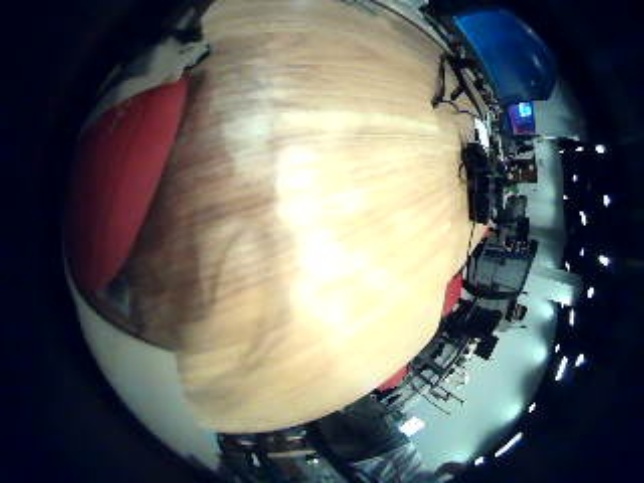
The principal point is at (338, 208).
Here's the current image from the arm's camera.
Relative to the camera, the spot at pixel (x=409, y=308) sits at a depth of thirteen centimetres.
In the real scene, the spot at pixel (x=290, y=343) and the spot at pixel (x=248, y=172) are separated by ten centimetres, point to point.
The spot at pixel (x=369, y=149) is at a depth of nine centimetres.
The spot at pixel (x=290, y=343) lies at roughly eight centimetres from the camera.
